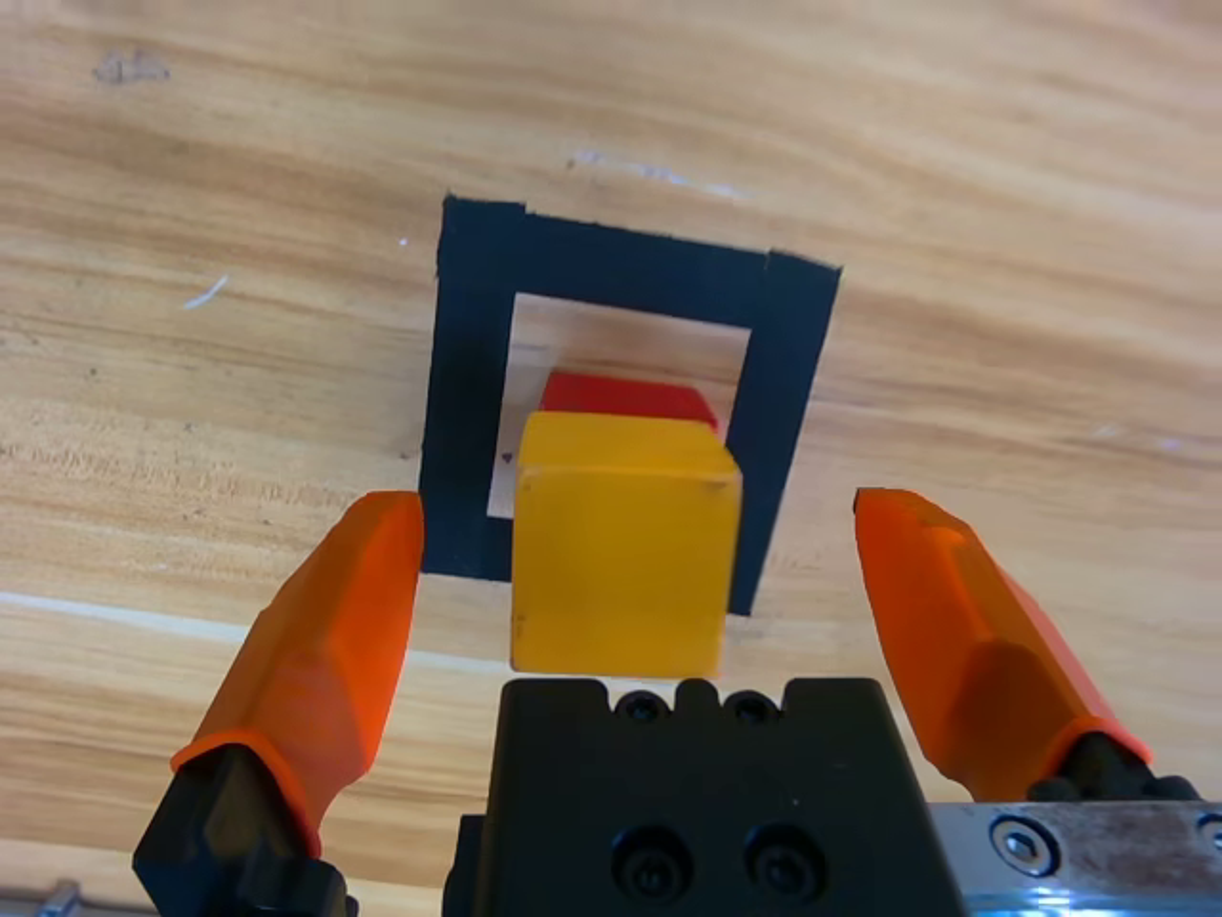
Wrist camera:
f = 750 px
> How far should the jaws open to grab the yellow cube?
about 1.5 in
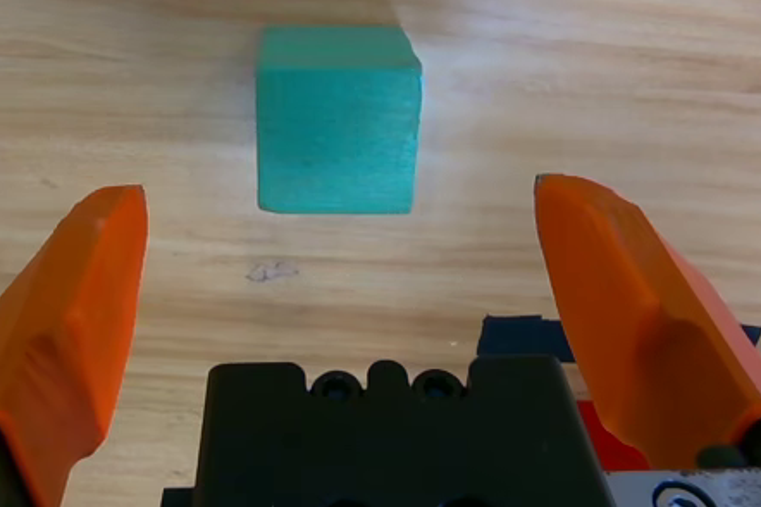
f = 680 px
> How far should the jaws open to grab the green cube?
about 1.5 in
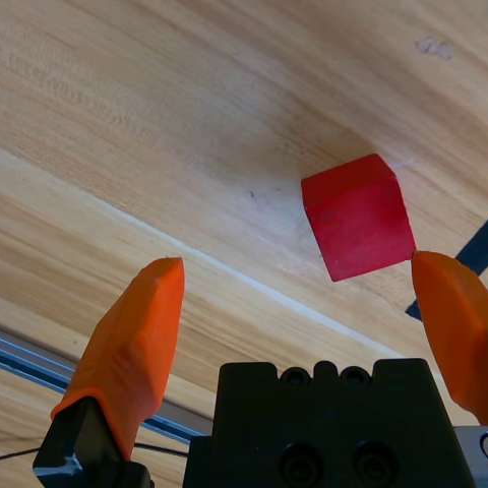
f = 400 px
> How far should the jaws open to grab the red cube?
about 1.5 in
